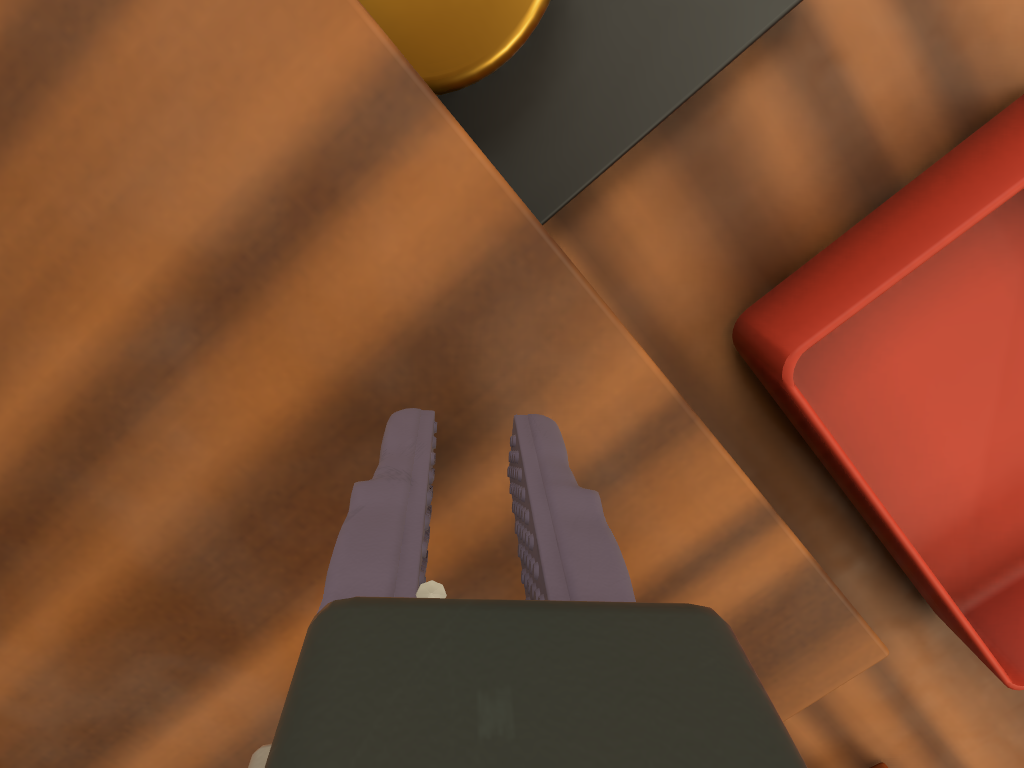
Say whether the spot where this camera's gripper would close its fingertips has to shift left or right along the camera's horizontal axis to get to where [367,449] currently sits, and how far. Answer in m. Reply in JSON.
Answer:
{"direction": "left", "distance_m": 0.030}

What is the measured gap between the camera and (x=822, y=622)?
216 mm

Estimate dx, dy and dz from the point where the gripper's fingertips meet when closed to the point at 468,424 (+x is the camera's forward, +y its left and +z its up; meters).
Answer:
(0.014, 0.002, 0.004)

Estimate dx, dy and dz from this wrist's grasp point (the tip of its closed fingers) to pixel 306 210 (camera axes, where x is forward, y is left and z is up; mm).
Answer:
(-10, 39, 56)

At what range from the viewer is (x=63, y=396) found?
0.560 ft

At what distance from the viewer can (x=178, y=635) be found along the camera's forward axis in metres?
0.20

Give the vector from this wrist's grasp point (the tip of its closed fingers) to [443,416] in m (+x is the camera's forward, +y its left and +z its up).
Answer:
(0.012, 0.009, 0.006)

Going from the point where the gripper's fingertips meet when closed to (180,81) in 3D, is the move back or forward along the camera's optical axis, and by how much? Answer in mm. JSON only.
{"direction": "back", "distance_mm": 21}

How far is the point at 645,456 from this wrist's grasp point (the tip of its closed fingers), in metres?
0.05

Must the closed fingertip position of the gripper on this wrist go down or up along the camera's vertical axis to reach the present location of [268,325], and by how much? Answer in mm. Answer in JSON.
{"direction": "up", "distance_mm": 29}

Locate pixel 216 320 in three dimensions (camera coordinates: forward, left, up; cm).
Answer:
(16.6, 7.4, 1.6)

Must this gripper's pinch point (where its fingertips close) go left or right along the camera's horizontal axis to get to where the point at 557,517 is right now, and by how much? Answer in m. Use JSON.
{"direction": "right", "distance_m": 0.018}

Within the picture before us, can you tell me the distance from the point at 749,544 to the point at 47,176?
0.21m

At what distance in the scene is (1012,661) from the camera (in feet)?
0.85

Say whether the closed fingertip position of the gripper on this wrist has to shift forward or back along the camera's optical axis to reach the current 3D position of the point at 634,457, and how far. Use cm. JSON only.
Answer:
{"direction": "forward", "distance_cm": 2.1}

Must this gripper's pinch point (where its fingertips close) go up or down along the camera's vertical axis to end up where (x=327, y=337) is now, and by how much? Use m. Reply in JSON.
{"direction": "up", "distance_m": 0.027}

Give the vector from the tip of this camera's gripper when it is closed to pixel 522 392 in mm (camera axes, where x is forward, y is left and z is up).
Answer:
(11, -13, 12)

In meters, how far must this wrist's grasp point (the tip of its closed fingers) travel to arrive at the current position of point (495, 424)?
0.02

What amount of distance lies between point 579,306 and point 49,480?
0.15m

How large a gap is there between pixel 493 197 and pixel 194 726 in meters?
0.19
